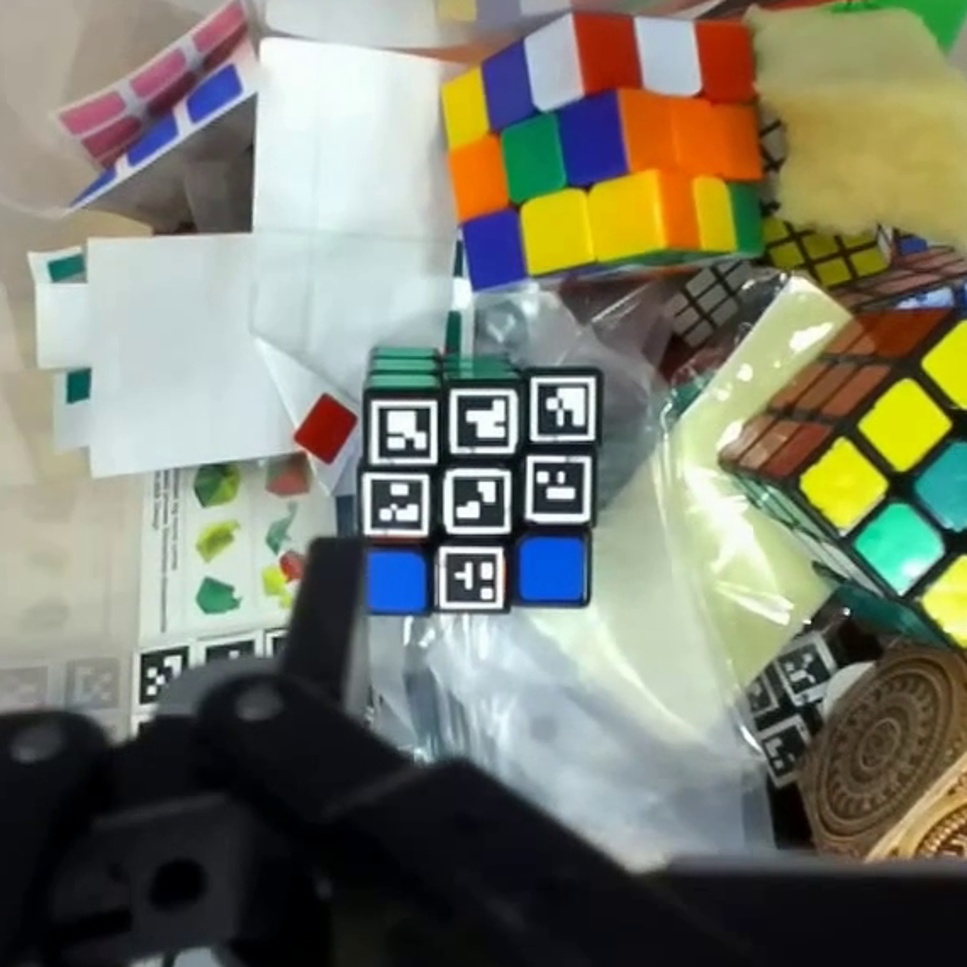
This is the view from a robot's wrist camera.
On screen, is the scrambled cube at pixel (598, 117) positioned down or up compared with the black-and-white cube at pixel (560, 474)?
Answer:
up
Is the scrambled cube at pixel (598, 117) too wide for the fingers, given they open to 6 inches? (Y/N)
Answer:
N
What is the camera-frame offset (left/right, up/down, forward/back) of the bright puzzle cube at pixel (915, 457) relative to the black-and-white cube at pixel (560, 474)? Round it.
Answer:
3 inches right, 0 inches up, 1 inch back
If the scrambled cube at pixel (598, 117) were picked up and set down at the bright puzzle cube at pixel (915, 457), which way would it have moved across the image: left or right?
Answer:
right
